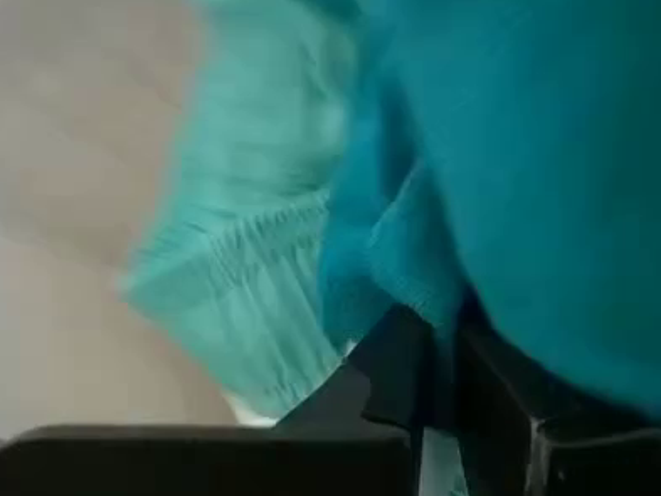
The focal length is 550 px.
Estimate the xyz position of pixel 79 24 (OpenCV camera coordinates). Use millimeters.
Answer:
(-87, -78, 194)

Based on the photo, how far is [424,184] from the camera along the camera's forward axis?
0.11 meters

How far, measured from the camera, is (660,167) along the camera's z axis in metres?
0.09

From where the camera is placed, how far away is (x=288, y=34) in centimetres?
15.9

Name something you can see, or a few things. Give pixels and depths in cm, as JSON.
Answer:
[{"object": "paler teal cloth", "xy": [253, 290], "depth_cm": 15.0}]

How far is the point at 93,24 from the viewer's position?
0.20 m

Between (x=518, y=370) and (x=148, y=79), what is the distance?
188 mm

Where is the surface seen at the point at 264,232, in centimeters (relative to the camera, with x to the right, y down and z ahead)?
(-1.7, -0.4, 14.9)

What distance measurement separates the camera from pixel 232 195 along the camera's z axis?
15.5 centimetres

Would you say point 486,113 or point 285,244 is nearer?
point 486,113

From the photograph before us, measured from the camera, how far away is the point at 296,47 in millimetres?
158

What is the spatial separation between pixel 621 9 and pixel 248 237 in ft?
0.34

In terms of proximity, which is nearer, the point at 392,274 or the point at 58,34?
the point at 392,274

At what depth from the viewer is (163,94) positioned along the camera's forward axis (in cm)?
21.6

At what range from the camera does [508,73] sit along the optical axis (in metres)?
0.10

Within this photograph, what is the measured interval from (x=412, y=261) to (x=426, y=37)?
0.163 ft

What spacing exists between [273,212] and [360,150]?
3.5cm

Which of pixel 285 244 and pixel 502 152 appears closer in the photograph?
pixel 502 152
